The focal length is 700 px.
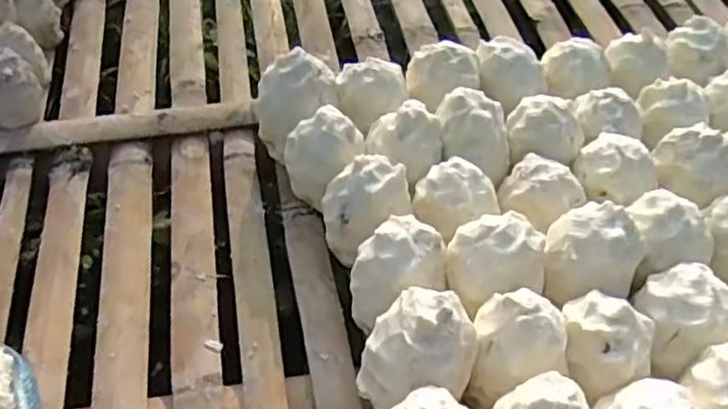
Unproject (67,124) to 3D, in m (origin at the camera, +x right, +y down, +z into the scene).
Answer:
(-0.340, -0.091, 0.799)

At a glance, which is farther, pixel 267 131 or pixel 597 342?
pixel 267 131

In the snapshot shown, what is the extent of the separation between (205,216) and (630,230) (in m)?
0.422

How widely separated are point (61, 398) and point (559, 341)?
0.420 meters

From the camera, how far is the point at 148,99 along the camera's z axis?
0.857m

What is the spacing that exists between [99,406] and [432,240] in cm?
31.8

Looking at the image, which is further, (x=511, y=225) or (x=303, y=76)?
(x=303, y=76)

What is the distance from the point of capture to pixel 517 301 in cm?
54.2

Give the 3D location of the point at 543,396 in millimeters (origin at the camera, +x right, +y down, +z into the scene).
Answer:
(123, 132, 480)

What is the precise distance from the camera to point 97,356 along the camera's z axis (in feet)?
2.052

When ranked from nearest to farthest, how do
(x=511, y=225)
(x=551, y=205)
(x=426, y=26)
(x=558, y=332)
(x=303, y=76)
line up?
1. (x=558, y=332)
2. (x=511, y=225)
3. (x=551, y=205)
4. (x=303, y=76)
5. (x=426, y=26)

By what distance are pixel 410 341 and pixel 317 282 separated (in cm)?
18.0

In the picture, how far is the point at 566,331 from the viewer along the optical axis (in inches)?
21.96

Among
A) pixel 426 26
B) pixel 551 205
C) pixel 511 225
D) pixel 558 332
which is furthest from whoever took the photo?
pixel 426 26

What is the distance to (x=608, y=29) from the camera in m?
0.929

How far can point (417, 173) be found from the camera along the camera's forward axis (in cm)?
70.1

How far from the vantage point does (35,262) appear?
69.6 centimetres

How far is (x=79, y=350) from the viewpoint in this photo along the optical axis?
2.089 feet

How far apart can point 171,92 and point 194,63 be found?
0.194 feet

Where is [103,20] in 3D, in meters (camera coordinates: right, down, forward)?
(-0.361, -0.255, 0.967)

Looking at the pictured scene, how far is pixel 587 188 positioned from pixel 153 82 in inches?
21.25

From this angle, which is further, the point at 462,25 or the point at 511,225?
the point at 462,25

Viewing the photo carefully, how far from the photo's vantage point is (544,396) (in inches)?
18.88
